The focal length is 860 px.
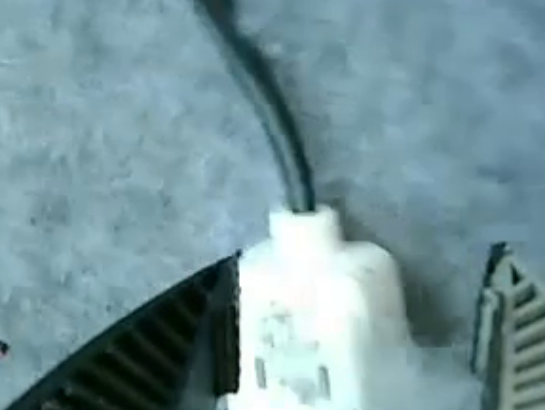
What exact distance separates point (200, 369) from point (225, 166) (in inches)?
2.09

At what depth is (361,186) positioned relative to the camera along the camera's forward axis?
15.5 centimetres

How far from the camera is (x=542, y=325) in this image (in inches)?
4.37

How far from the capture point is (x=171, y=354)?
0.111 metres

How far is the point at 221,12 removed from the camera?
0.147 metres

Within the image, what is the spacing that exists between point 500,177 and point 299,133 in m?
0.036

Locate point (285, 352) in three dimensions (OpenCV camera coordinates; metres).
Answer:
(0.002, 0.026, 0.152)

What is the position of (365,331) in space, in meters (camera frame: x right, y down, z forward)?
(0.016, 0.022, 0.149)

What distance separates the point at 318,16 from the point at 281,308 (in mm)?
51

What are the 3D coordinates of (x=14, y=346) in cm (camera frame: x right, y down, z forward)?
(-5.4, 2.9, 18.2)

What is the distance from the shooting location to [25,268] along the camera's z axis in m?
0.174

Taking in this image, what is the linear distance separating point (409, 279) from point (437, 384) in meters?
0.022

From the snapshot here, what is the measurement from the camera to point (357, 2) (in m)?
0.143

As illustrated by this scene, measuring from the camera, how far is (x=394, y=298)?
156 mm

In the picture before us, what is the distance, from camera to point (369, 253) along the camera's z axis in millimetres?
154

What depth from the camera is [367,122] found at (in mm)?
150

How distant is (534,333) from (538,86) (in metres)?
0.050

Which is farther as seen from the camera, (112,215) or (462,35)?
(112,215)

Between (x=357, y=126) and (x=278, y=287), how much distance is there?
3.2cm
